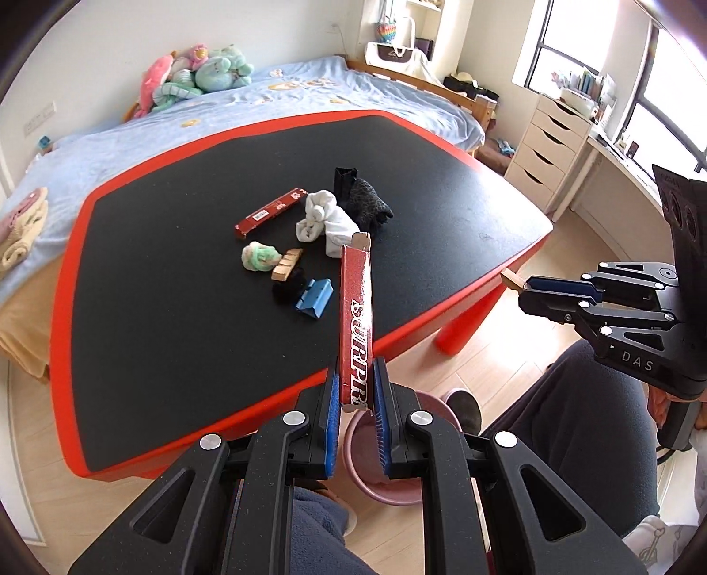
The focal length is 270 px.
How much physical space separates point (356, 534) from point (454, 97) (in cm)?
148.8

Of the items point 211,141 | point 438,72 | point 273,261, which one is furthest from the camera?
point 438,72

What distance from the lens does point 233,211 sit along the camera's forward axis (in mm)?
285

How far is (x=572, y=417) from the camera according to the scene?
21.8 centimetres

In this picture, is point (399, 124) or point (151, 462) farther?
point (399, 124)

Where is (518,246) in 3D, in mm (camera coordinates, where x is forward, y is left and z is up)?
(310, -215, 71)

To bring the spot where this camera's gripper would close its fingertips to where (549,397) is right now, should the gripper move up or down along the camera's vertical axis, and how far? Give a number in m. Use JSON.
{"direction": "down", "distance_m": 0.090}

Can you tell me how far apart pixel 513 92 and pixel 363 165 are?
2.135 metres

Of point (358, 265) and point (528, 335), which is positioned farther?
point (528, 335)

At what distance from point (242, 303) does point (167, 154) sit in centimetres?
41.7

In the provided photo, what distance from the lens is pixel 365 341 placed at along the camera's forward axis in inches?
4.61

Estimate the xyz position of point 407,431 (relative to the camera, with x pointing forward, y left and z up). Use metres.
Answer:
(0.074, -0.015, -0.039)

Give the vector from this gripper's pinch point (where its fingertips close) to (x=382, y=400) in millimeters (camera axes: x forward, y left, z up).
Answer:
(-43, -9, 1)

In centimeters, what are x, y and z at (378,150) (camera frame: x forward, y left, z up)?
(41.1, -3.6, 25.3)

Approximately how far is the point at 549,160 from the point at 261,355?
167.5 centimetres

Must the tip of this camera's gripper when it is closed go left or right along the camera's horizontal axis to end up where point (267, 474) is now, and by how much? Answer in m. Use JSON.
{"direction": "left", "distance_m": 0.021}

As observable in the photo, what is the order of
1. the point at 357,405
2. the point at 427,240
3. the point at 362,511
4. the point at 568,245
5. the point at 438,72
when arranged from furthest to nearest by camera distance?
the point at 438,72 > the point at 568,245 > the point at 362,511 > the point at 427,240 > the point at 357,405

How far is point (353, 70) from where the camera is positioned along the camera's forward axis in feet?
3.812

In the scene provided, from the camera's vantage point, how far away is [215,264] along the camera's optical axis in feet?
0.786

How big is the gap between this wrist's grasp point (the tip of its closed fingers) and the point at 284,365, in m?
0.085

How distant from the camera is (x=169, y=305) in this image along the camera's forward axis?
0.682ft

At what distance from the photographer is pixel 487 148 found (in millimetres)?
1565

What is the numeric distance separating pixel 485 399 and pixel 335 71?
169.0cm

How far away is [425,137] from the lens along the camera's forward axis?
0.483 metres

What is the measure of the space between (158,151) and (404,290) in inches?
29.34

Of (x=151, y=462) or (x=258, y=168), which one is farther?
(x=258, y=168)

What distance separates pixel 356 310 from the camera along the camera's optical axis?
0.401 feet
